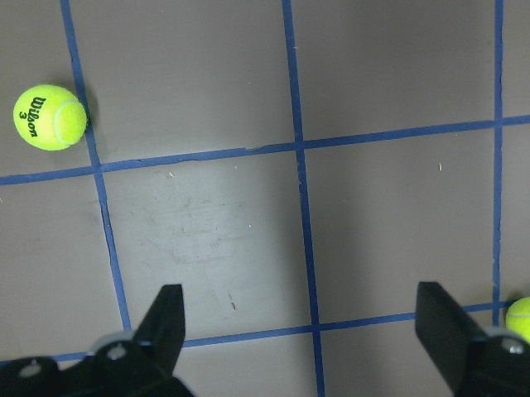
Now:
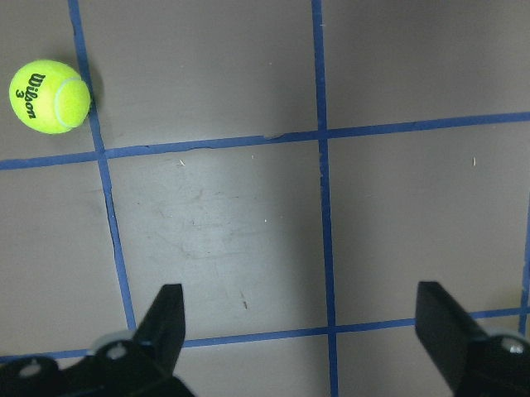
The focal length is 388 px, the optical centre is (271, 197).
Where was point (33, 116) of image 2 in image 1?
[35, 135]
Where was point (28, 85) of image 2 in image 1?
[30, 107]
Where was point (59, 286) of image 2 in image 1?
[59, 292]
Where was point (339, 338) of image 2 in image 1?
[323, 336]
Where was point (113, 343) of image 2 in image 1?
on the gripper
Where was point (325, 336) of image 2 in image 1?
[310, 334]
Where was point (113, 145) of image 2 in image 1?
[108, 160]
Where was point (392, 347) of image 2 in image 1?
[373, 344]
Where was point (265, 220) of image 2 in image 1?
[249, 225]
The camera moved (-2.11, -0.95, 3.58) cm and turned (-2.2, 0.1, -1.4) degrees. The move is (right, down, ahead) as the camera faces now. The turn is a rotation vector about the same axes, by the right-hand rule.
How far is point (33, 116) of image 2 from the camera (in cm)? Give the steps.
Match in image 1: (35, 135)
Lens distortion: small
Without the rotation = (35, 135) rotated by (2.2, -0.1, 1.4) degrees = (34, 114)
Disparity in y = 114 - 116 = -2 px, too small to triangulate
Depth by eye ≈ 34.3 cm
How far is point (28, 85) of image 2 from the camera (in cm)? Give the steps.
Match in image 1: (30, 107)
Lens distortion: small
Without the rotation = (30, 107) rotated by (2.2, -0.1, 1.4) degrees = (29, 85)
Disparity in x = 29 - 28 = 1 px, too small to triangulate
Depth by eye ≈ 33.5 cm
